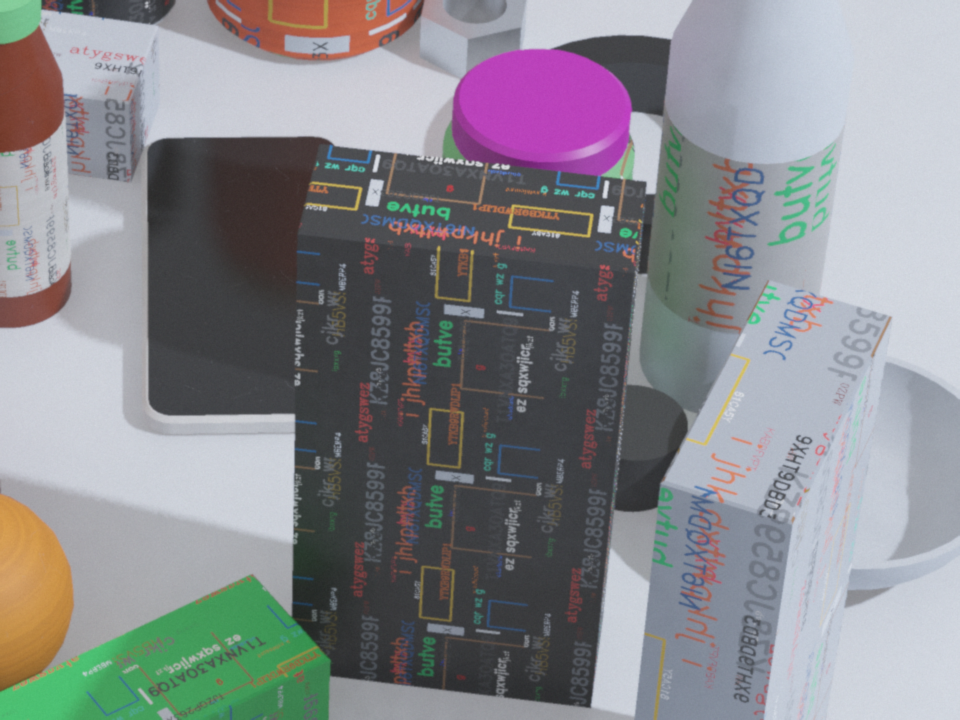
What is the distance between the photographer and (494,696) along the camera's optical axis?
115.8 centimetres

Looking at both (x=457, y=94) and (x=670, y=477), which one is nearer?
(x=670, y=477)

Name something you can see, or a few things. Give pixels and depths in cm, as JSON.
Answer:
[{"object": "nut", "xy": [470, 31], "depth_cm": 137.9}]

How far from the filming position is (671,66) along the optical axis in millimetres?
1186

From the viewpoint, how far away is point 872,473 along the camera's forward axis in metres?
1.24

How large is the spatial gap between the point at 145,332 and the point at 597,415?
24.9 centimetres

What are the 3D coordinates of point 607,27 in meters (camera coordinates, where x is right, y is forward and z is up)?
(0.050, 1.418, 0.130)

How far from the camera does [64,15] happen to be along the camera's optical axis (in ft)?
4.41

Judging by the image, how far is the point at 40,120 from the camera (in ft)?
4.00

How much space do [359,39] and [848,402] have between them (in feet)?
1.46

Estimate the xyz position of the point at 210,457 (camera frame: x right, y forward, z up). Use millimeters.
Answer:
(-91, 1233, -33)

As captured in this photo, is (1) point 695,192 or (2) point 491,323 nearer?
(2) point 491,323

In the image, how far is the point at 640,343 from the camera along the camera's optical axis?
1277 millimetres

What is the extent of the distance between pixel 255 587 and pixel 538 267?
6.62 inches

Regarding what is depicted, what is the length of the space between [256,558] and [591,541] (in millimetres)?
143

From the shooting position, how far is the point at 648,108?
54.25 inches

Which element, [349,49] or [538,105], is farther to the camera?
[349,49]

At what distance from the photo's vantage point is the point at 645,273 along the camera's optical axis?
4.304ft
